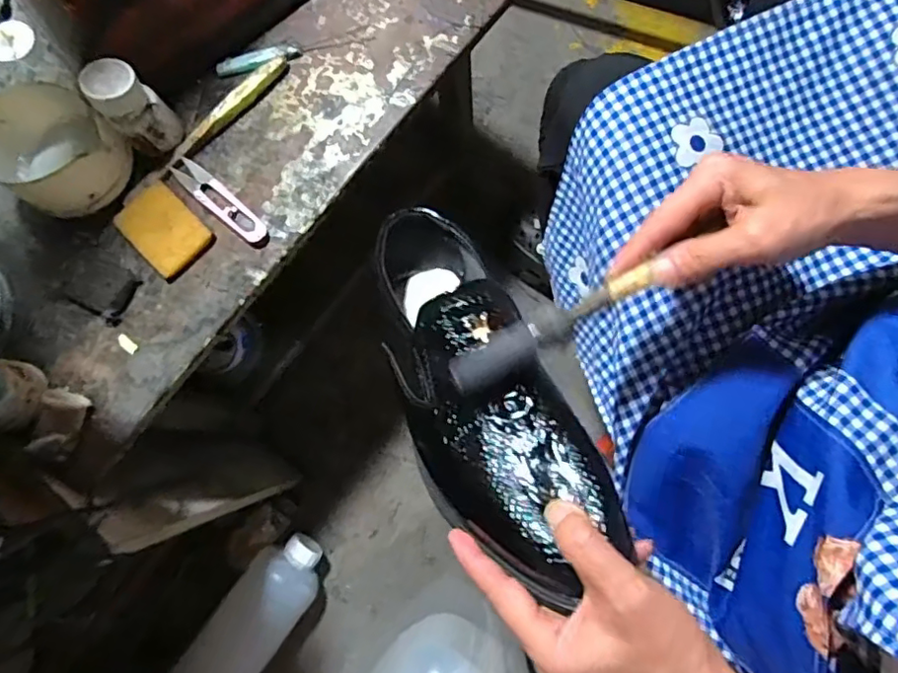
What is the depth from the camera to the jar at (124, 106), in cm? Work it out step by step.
Opposite edges: (86, 64), (173, 150)
Physical size across the view: about 9.6 cm
Size in the image = sqrt((173 - 86)^2 + (150 - 64)^2) = 122 px
Focal length: about 570 px
Distance from the camera = focal length * physical size / size in the image = 570 * 9.6 / 122 = 44.9 cm
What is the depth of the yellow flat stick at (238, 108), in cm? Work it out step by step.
Opposite edges: (173, 161), (281, 56)
Physical size across the view: about 12.9 cm
Size in the image = sqrt((281 - 173)^2 + (161 - 56)^2) = 151 px
Distance from the camera = focal length * physical size / size in the image = 570 * 12.9 / 151 = 48.7 cm
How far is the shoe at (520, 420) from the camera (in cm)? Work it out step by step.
Opposite edges: (379, 233), (583, 593)
Physical size across the view: about 26.3 cm
Size in the image = sqrt((583 - 379)^2 + (593 - 233)^2) = 414 px
Distance from the camera = focal length * physical size / size in the image = 570 * 26.3 / 414 = 36.2 cm
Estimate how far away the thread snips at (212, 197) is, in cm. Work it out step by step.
Opposite edges: (175, 163), (267, 244)
Physical size across the view: about 10.0 cm
Size in the image = sqrt((267 - 175)^2 + (244 - 163)^2) = 123 px
Distance from the camera = focal length * physical size / size in the image = 570 * 10.0 / 123 = 46.3 cm
